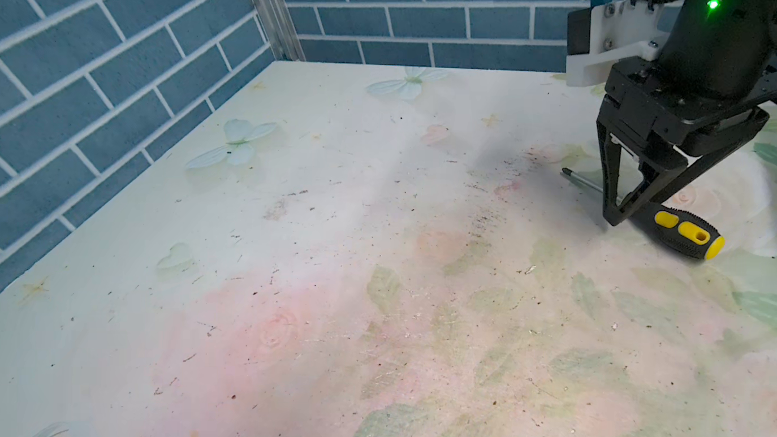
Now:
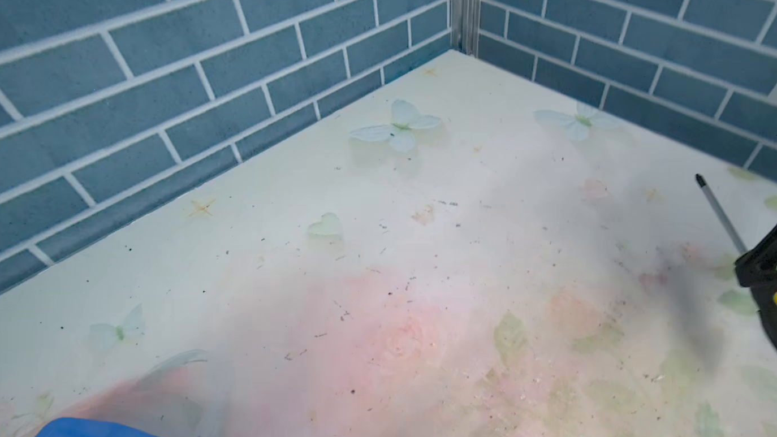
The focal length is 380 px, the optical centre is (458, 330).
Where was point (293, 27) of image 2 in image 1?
[84, 78]
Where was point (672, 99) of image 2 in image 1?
[489, 36]
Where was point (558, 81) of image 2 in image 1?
[387, 56]
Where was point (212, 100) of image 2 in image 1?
[14, 176]
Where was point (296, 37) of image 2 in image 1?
[91, 88]
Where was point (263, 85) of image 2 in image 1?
[72, 146]
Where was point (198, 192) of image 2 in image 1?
[28, 275]
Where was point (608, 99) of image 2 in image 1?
[436, 56]
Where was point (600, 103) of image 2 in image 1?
[431, 62]
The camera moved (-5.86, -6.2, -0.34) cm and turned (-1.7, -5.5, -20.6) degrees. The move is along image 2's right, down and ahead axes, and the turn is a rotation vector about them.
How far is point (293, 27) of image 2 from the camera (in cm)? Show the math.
Match in image 1: (84, 78)
Lens distortion: small, but non-square pixels can throw off triangulation
Depth by eye ≈ 45.0 cm
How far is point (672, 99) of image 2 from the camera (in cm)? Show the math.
Match in image 1: (489, 36)
Lens distortion: small, but non-square pixels can throw off triangulation
Depth by eye ≈ 50.8 cm
